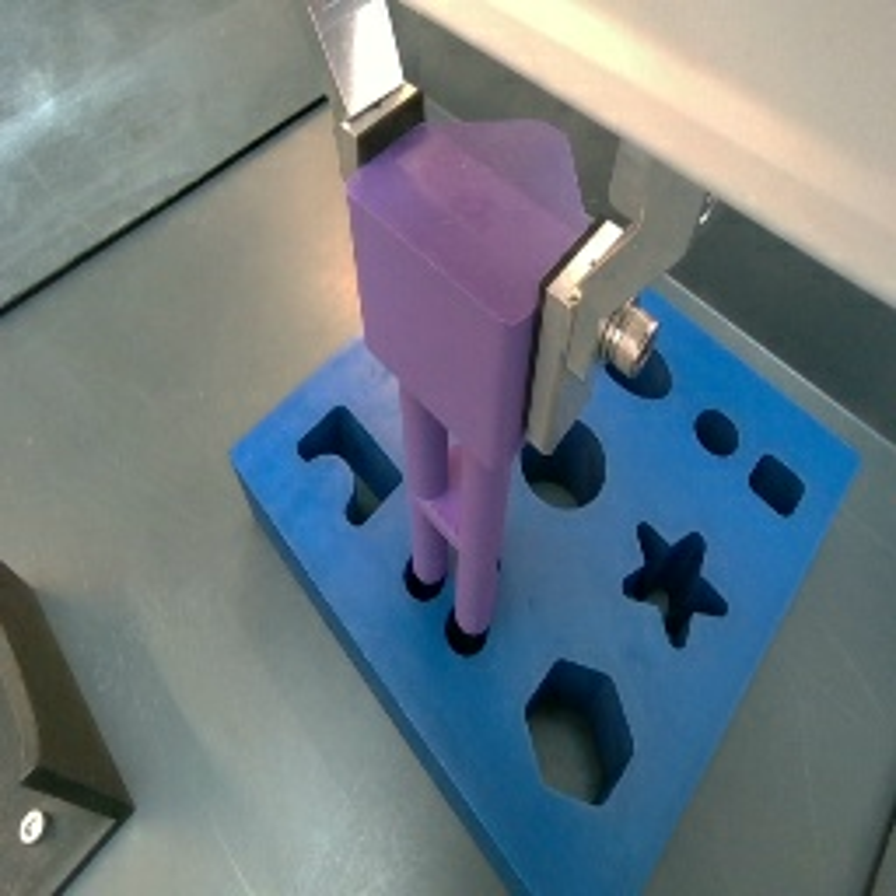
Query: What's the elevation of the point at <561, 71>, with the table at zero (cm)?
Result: 23.3 cm.
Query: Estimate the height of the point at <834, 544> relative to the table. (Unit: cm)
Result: 0.0 cm.
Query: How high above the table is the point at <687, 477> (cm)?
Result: 4.9 cm.
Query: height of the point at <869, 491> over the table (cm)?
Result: 0.0 cm.
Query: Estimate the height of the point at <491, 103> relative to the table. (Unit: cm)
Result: 1.7 cm.
